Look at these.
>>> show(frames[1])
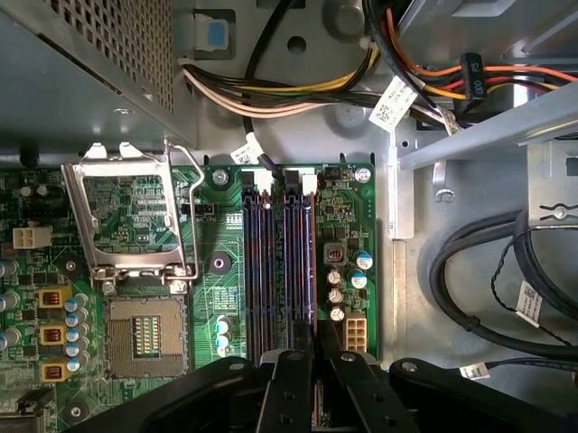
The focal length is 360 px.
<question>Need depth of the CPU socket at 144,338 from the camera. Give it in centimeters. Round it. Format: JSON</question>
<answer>{"answer_cm": 18}</answer>
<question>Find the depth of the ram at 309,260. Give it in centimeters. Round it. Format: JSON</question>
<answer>{"answer_cm": 17}</answer>
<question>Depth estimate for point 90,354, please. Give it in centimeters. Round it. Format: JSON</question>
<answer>{"answer_cm": 18}</answer>
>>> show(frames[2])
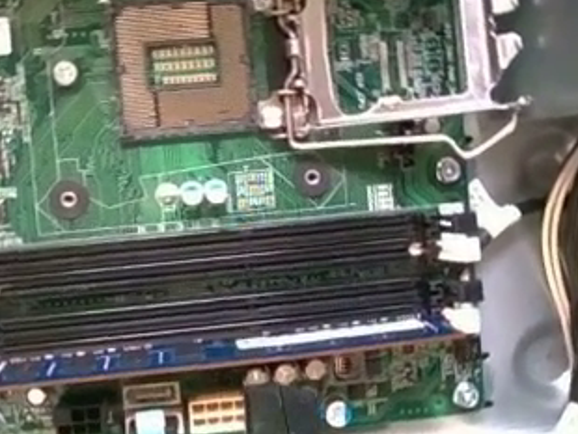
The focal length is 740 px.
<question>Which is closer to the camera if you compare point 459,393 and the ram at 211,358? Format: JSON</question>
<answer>{"answer": "ram at 211,358"}</answer>
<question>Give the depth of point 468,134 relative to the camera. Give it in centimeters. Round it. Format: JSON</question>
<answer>{"answer_cm": 24}</answer>
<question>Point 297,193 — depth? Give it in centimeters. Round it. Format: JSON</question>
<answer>{"answer_cm": 23}</answer>
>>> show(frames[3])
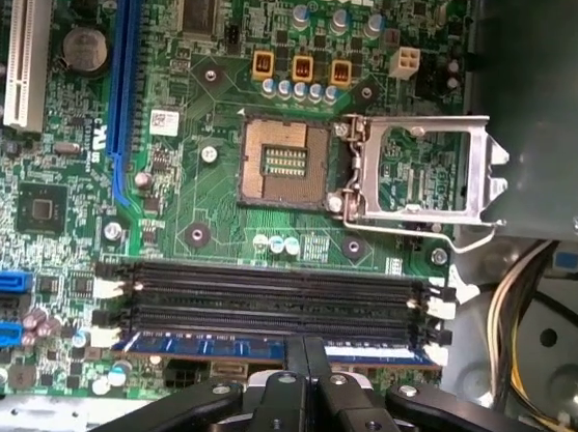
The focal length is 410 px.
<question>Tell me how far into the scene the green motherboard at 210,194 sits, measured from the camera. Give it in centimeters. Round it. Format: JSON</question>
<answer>{"answer_cm": 19}</answer>
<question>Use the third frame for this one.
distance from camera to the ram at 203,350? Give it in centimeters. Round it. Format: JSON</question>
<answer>{"answer_cm": 17}</answer>
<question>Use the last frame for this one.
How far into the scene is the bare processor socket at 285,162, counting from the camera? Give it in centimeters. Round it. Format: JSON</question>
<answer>{"answer_cm": 19}</answer>
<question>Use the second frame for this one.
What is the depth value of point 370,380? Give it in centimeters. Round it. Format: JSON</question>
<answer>{"answer_cm": 24}</answer>
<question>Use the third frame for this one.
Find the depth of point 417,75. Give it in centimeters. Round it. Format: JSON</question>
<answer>{"answer_cm": 20}</answer>
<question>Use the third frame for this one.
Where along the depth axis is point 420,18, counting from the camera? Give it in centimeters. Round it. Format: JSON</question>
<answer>{"answer_cm": 20}</answer>
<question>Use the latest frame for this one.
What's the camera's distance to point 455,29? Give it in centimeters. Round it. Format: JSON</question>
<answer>{"answer_cm": 20}</answer>
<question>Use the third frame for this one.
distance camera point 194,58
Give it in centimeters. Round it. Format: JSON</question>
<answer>{"answer_cm": 19}</answer>
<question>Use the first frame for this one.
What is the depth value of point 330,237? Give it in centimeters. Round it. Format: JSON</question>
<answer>{"answer_cm": 18}</answer>
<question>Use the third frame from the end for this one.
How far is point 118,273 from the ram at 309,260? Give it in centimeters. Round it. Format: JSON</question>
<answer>{"answer_cm": 9}</answer>
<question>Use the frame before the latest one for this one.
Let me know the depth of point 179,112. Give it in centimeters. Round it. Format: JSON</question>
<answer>{"answer_cm": 22}</answer>
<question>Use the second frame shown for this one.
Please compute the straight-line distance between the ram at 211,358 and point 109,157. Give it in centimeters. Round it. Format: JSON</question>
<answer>{"answer_cm": 7}</answer>
